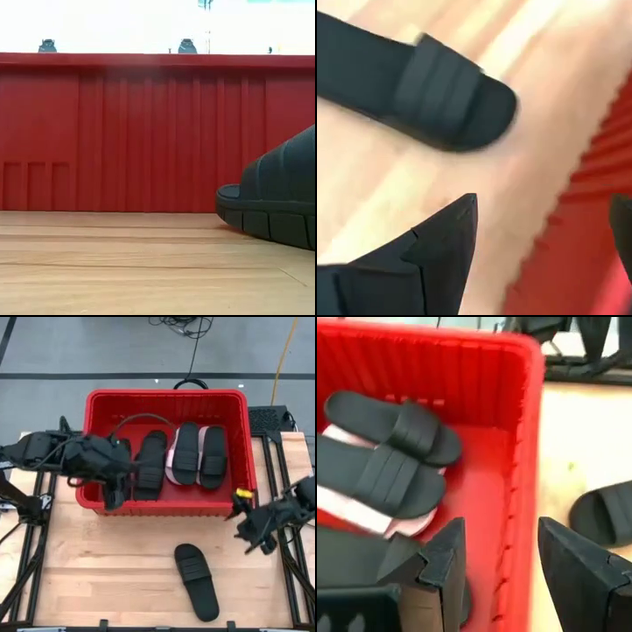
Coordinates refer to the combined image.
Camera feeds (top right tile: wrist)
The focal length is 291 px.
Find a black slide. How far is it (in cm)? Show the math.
Position in the image: (397, 82)
Edge pixels: (369, 116), (401, 43)
Size in the image = sqrt((401 - 369)^2 + (116 - 43)^2) = 80 px
Physical size ≈ 9.0 cm
Depth = focal length * physical size / size in the image = 291 * 9.0 / 80 = 32.7 cm
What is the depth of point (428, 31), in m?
0.360
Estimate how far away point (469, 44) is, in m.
0.374
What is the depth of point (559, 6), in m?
0.429
